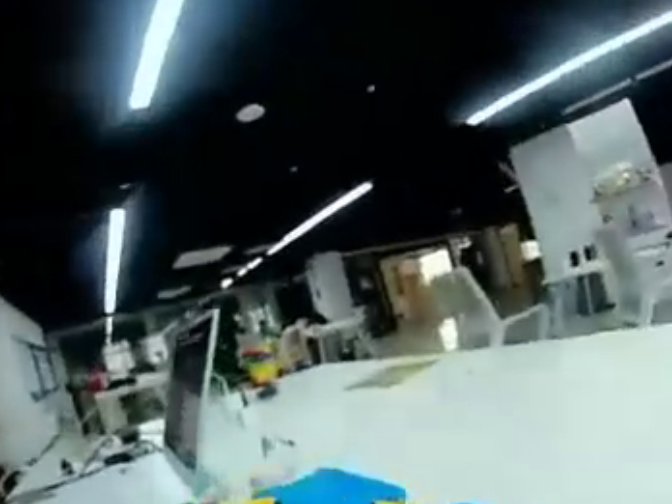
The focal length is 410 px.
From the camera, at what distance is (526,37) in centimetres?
261.4

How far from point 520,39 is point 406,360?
109.41 inches

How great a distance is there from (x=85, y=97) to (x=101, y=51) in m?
0.446

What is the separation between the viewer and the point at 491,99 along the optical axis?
354.9 centimetres

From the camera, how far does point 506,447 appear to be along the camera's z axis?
1.295 ft

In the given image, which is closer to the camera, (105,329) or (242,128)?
(242,128)

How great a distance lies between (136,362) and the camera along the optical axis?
4.921 metres

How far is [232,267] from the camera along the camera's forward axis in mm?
5149

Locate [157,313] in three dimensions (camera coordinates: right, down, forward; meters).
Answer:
(-2.409, 0.781, 5.080)

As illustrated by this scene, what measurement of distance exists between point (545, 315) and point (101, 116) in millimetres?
3174

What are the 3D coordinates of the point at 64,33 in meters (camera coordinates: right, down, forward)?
(-1.458, -1.285, 1.648)

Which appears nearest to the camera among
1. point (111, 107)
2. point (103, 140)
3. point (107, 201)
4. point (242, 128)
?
point (111, 107)

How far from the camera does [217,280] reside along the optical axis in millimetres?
5147

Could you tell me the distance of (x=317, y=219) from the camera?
5020mm

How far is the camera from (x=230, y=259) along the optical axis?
5.161 metres

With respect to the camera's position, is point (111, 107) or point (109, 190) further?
point (109, 190)

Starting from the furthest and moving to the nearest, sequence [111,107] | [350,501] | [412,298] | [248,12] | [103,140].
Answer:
[412,298] > [103,140] > [111,107] > [248,12] > [350,501]

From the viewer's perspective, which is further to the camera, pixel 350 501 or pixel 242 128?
pixel 242 128

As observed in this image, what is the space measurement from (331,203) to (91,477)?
14.904 feet

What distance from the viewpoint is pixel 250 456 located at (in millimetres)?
616

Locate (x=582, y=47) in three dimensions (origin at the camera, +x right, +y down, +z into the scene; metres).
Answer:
(2.086, -1.847, 2.715)

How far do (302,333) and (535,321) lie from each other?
334.9 cm

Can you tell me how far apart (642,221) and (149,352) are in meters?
5.856
